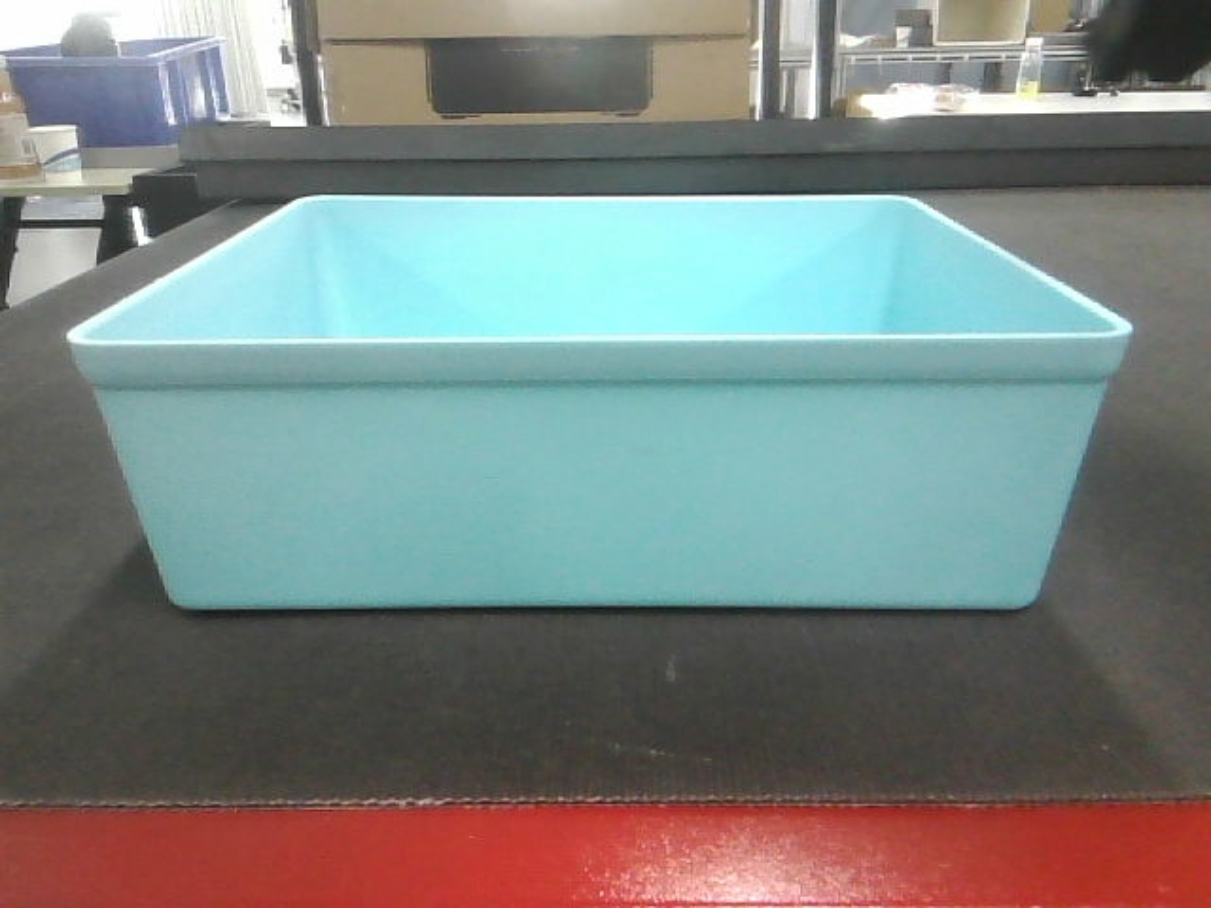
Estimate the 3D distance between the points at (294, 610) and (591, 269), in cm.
25.7
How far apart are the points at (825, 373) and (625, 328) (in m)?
0.244
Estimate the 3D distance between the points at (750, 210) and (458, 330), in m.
0.169
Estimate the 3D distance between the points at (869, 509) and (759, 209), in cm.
23.9
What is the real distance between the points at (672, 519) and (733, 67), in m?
0.877
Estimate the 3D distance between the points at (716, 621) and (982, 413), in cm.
10.9
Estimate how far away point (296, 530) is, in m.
0.304
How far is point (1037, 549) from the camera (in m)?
0.304
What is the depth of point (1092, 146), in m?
1.026
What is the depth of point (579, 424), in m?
0.289
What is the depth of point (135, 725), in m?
0.274
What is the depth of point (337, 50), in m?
1.037
